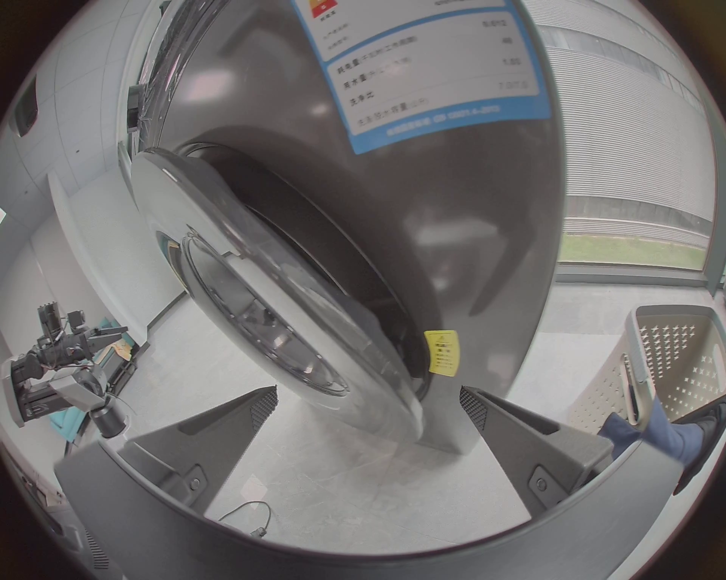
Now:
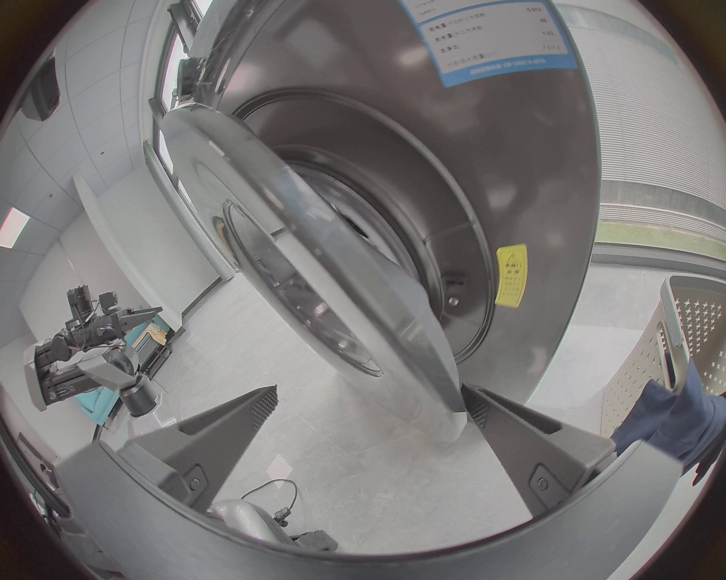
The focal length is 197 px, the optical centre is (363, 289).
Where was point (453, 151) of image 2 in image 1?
[369, 236]
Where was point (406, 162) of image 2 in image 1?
[323, 238]
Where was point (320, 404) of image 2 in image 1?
[285, 430]
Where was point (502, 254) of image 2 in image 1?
[431, 335]
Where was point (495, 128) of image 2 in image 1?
[418, 213]
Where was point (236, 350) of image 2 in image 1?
[201, 370]
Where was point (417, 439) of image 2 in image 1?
[382, 465]
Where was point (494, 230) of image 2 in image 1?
[420, 315]
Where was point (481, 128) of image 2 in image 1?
[399, 212]
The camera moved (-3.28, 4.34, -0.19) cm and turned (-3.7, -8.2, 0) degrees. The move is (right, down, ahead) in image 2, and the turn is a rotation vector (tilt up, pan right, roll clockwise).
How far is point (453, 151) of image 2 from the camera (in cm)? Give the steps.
Match in image 1: (369, 236)
Lens distortion: too large to triangulate
Depth by eye ≈ 8.5 cm
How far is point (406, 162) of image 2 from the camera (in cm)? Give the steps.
Match in image 1: (323, 238)
Lens distortion: too large to triangulate
Depth by eye ≈ 10.6 cm
